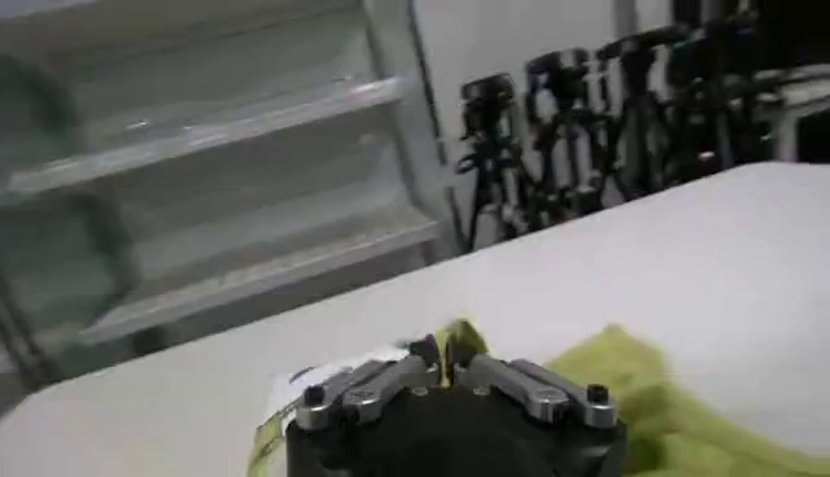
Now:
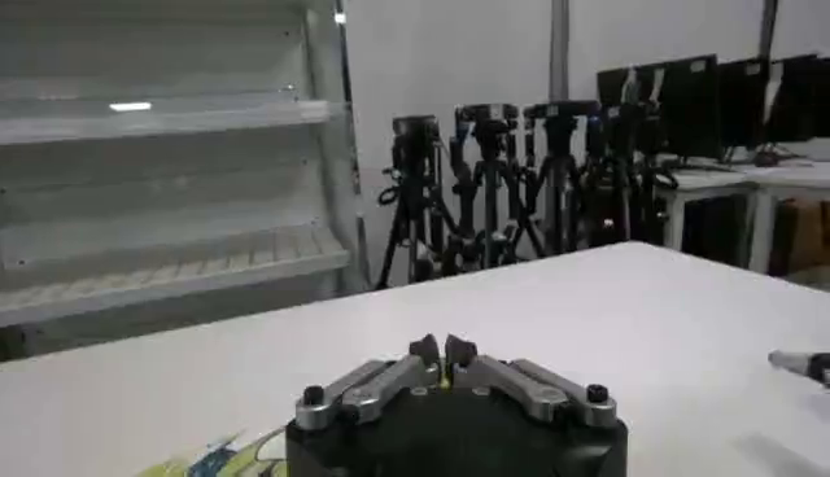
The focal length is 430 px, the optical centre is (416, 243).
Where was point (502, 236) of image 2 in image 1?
[587, 188]
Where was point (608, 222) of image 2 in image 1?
[705, 155]
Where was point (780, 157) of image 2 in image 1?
out of view
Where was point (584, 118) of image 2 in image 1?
[662, 48]
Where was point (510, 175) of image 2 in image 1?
[588, 123]
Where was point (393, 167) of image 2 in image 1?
[467, 134]
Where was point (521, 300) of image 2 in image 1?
[645, 238]
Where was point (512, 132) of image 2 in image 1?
[586, 78]
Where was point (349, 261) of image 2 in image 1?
[437, 231]
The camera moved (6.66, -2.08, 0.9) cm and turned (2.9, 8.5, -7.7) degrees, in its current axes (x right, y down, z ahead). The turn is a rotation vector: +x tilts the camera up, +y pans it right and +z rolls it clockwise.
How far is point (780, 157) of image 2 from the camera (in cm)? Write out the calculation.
In image 1: out of view, so can't triangulate
Depth ~ 180.7 cm
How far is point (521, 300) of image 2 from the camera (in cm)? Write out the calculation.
In image 1: (645, 238)
Lens distortion: small
With the camera's turn undone = (645, 238) rotated by (-2.9, -8.5, 7.7) degrees = (566, 284)
Shift in x = 566 - 521 = 45 px
Pixels from centre = 566 - 416 = 150 px
Depth = (focal length * move right - pixels from centre * move ahead) / shift = (430 * 6.66 - 150 * 0.9) / 45 = (2863.8 - 135) / 45 = 2728.8 / 45 = 60.6 cm
